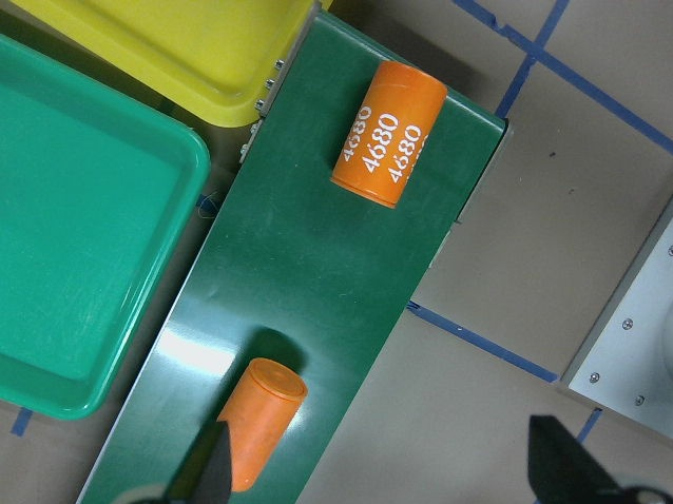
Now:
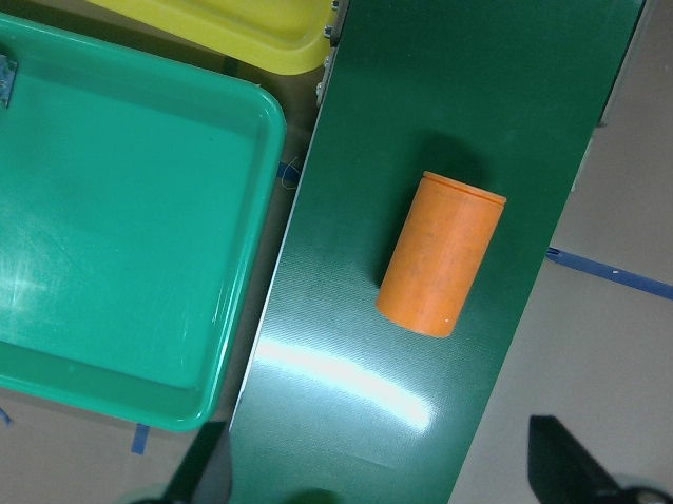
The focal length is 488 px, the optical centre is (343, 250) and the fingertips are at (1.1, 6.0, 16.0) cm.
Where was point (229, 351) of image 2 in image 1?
[125, 351]
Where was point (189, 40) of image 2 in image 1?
[133, 79]
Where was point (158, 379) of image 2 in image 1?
[50, 368]
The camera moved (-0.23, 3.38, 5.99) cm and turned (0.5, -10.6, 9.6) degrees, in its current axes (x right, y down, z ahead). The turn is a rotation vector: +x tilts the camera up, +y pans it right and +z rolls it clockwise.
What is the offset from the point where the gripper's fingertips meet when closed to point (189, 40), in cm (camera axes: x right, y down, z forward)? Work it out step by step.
Match in image 1: (133, 79)
Lens distortion: small
Corrected for the turn = (133, 79) rotated by (-0.5, 10.6, -9.6) degrees = (210, 122)
Parallax in y = 122 - 40 = 82 px
Pixels from centre = 122 - 250 = -128 px
Depth = (focal length * move down - pixels from centre * move ahead) / parallax = (488 * 3.38 - (-128) * 5.99) / 82 = (1649.44 - (-766.72)) / 82 = 2416.16 / 82 = 29.5 cm
Right of the camera = (x - centre x) * depth / focal length = (189 - 343) * 29.5 / 488 = -9.3 cm
Down from the camera = (y - centre y) * depth / focal length = (40 - 250) * 29.5 / 488 = -12.7 cm
From the fingertips = (right, down, depth) - fingertips = (-9.3, -12.7, 29.5) - (1.1, 6.0, 16.0) = (-10.4, -18.7, 13.5) cm
Between the fingers? no
